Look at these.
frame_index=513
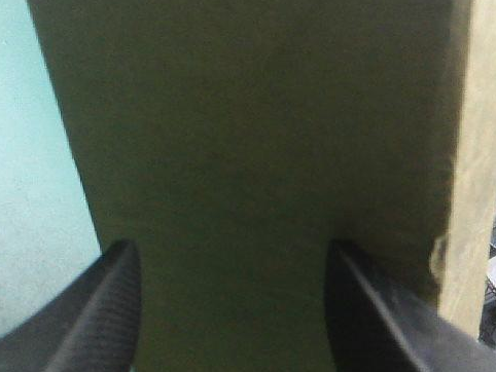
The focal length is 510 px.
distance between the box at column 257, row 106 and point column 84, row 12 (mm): 50
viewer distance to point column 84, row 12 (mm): 122
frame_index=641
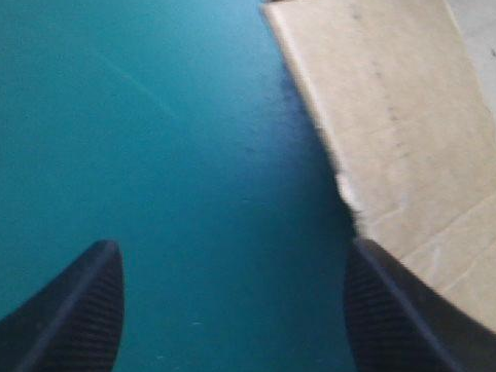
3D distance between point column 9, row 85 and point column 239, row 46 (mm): 136
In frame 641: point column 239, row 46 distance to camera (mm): 265
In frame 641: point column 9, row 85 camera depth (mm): 288
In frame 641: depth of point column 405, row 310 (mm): 88
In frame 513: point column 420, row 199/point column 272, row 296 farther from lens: point column 272, row 296
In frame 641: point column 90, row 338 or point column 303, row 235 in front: point column 90, row 338
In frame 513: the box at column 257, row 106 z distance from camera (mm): 113
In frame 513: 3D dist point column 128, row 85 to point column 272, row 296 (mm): 68
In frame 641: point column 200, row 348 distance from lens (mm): 283
